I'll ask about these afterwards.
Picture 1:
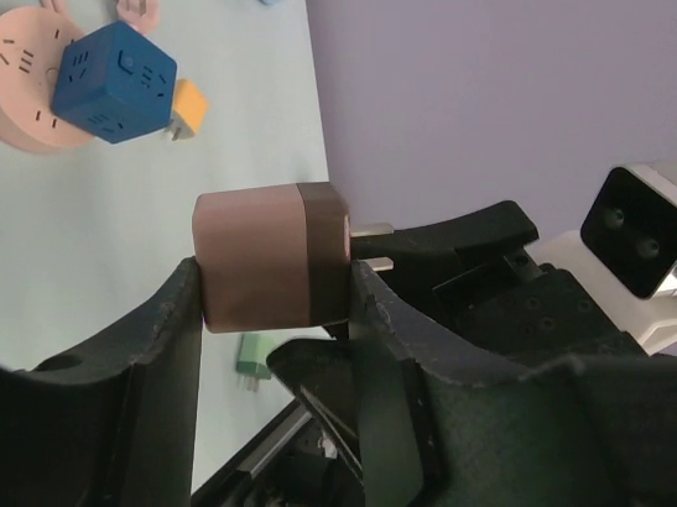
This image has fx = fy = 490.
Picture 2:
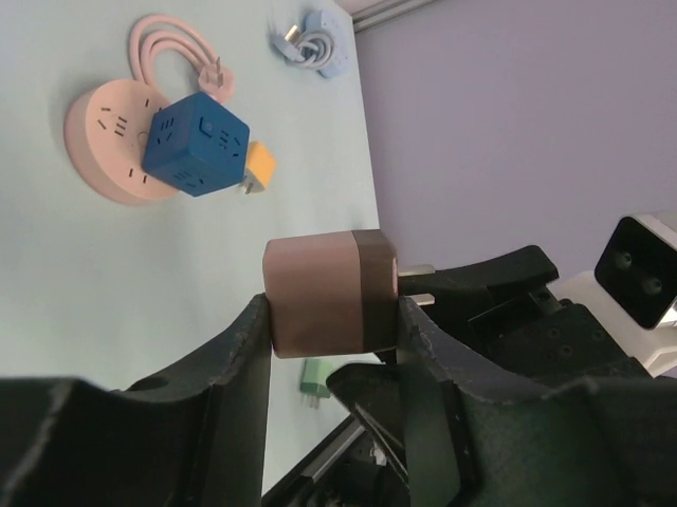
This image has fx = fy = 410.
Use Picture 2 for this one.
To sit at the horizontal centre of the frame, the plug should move right.
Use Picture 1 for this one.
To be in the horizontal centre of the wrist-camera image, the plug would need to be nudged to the right.
